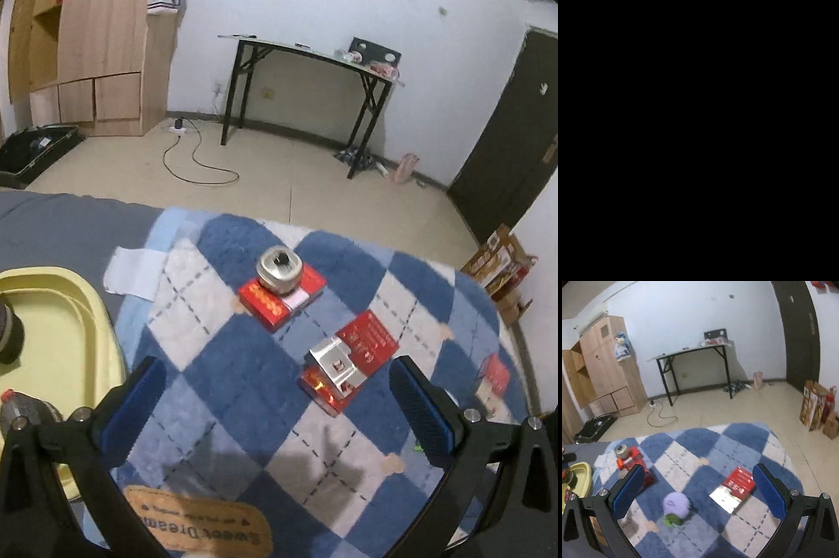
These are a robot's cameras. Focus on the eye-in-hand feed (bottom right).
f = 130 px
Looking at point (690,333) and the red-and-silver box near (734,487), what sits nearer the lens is the red-and-silver box near (734,487).
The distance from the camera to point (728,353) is 6 feet.
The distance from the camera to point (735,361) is 6 feet.
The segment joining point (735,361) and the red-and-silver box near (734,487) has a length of 7 feet.
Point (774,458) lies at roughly 1 foot from the camera.
